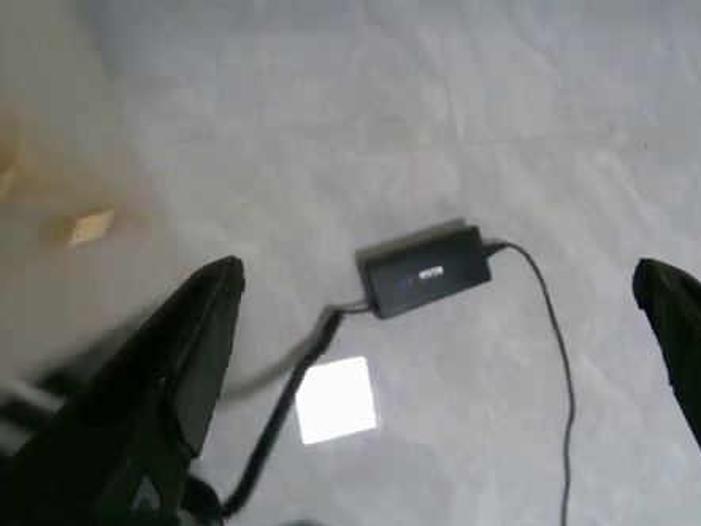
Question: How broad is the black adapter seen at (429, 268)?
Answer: Somewhere near 103 mm.

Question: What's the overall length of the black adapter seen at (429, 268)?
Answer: Approximately 204 mm.

